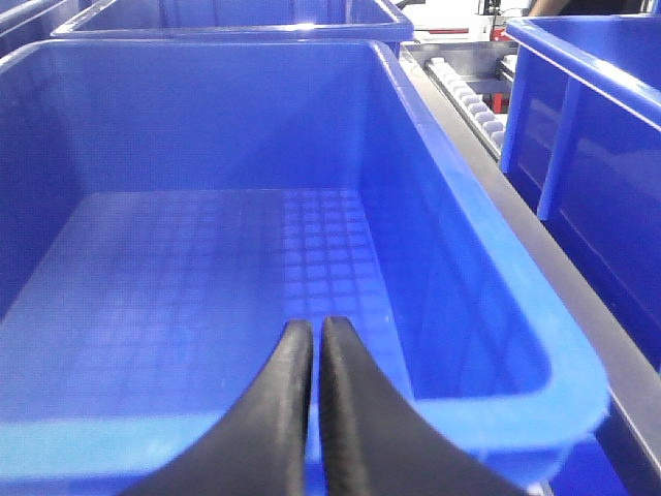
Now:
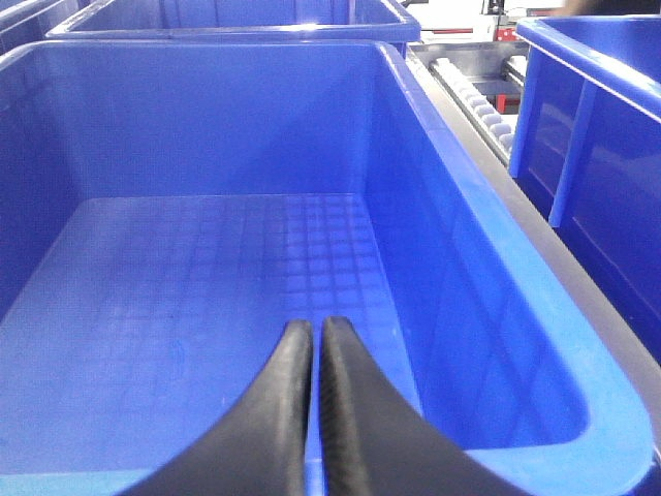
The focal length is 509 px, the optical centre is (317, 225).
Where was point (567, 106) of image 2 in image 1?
[557, 104]
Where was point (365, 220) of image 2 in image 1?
[359, 214]
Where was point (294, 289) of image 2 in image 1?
[291, 279]
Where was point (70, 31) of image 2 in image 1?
[74, 30]
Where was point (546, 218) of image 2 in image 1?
[535, 211]
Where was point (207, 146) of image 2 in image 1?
[206, 142]
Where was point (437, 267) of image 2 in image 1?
[425, 252]
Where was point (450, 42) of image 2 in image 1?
[445, 42]
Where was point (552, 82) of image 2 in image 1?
[540, 80]
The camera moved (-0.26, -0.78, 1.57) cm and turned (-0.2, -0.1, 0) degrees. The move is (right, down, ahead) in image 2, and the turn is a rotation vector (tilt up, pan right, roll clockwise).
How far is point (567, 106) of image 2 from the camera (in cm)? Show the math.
In image 1: (557, 104)
Lens distortion: small
With the camera's turn undone = (557, 104) rotated by (0.2, 0.1, 0) degrees = (558, 102)
Disparity in x = 558 - 567 = -9 px, too small to triangulate
Depth ~ 45.5 cm
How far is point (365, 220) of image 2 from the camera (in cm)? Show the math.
In image 1: (359, 214)
Lens distortion: small
With the camera's turn undone = (359, 214) rotated by (0.2, 0.1, 0) degrees = (360, 212)
Disparity in y = 212 - 220 = -8 px, too small to triangulate
Depth ~ 49.9 cm
